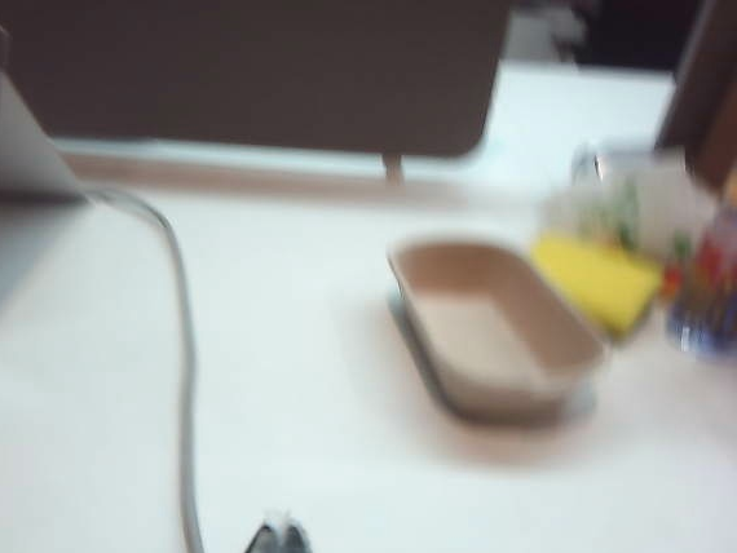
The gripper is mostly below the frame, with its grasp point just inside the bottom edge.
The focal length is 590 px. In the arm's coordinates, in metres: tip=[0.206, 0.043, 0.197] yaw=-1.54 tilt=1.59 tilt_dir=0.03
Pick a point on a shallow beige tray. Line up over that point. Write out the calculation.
Shallow beige tray: at (499, 328)
Going straight down, the gripper lands: below the image
Offset right in the image: about 0.132 m
Offset up in the image: about 0.327 m
Image right, in the arm's axes = (cos(yaw), sin(yaw)) = (cos(-1.54), sin(-1.54)) = (0.031, -1.000)
Image up, in the arm's axes = (-sin(yaw), cos(yaw)) = (1.000, 0.031)
Move = offset right * image right + offset up * image up = 0.132 * (0.031, -1.000) + 0.327 * (1.000, 0.031) = (0.331, -0.122) m
Target = tip + move = (0.206, 0.043) + (0.331, -0.122) = (0.537, -0.079) m
Distance to move = sqrt(0.331^2 + (-0.122)^2) = 0.353 m
Lined up before moving (within 0.02 m)? 0.353 >= 0.02, so no
